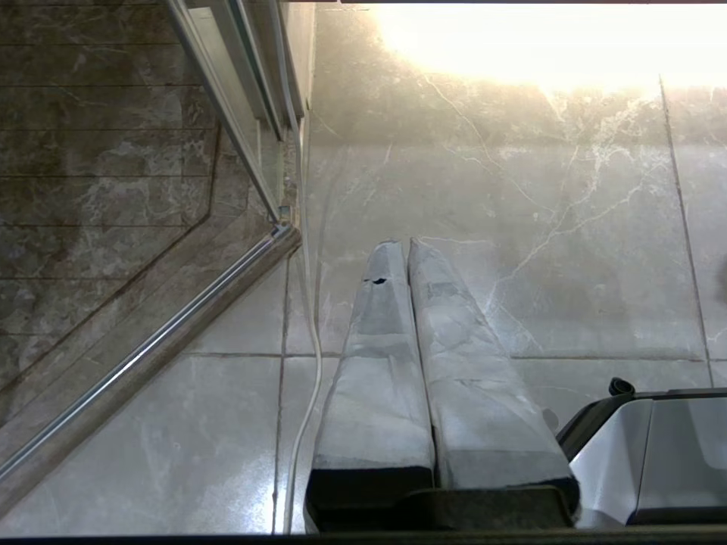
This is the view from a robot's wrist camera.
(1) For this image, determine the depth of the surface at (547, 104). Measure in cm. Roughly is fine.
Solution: Roughly 76 cm from the viewpoint.
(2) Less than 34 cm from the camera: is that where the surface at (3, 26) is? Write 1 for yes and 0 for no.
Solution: 0
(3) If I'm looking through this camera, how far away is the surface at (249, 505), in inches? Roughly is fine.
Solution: It's 24 in away.
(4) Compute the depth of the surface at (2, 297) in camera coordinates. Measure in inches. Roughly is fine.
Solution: Approximately 26 in.
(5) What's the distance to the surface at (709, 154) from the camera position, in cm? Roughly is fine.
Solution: The depth is 74 cm.
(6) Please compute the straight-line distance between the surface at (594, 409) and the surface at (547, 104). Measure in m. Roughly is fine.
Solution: Just about 0.51 m.
